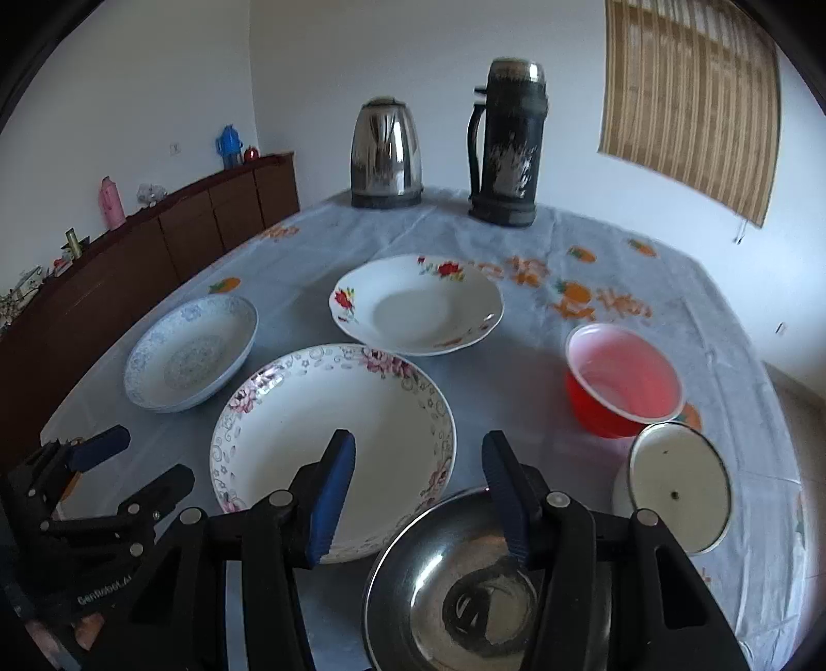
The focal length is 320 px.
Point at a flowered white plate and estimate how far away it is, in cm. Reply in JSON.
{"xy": [414, 306], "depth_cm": 34.9}
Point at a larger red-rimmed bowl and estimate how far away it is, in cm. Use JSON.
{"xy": [623, 385], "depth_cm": 25.4}
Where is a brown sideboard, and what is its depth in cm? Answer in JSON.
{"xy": [164, 248], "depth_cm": 137.9}
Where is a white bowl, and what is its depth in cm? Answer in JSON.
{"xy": [196, 346], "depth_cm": 29.8}
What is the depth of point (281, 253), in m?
0.467
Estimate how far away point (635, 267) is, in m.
0.459
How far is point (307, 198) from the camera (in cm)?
226.0
